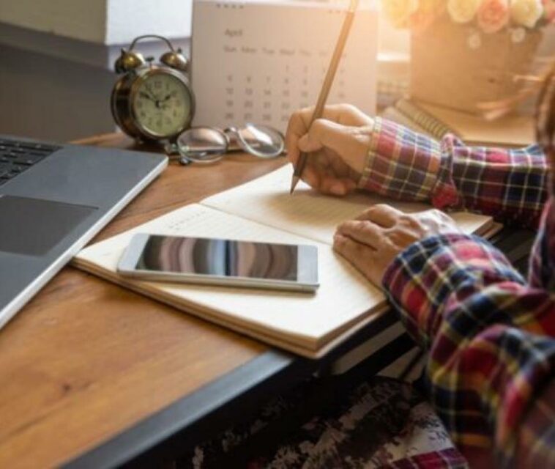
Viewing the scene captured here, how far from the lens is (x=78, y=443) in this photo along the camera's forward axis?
0.52 meters

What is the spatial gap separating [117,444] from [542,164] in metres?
0.61

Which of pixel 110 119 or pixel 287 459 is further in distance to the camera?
pixel 110 119

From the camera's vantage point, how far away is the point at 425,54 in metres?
1.33

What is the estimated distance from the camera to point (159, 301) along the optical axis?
0.69 m

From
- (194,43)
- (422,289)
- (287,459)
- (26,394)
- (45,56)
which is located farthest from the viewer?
(45,56)

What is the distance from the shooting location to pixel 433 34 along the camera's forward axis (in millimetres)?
1291

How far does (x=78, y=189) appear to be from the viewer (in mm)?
896

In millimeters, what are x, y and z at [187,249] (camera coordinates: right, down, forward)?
(-86, 14, 751)

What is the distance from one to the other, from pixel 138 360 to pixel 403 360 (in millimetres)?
867

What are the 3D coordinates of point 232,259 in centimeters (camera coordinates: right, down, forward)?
(-4, 2, 74)

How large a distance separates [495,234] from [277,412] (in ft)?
1.06

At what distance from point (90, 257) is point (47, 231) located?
0.06 metres

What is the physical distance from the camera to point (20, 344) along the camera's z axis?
0.63 m

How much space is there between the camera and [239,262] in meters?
0.73

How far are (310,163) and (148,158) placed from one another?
21cm

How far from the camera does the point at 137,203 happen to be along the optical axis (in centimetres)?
92

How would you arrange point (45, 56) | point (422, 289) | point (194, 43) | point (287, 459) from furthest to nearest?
point (45, 56), point (194, 43), point (287, 459), point (422, 289)

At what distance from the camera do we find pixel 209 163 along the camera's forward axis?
42.6 inches

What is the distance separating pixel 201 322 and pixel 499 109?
0.29m

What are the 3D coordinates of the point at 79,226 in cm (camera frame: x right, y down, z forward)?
(-20, -1, 80)

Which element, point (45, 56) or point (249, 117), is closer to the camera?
point (249, 117)

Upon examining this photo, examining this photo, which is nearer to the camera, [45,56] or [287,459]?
[287,459]
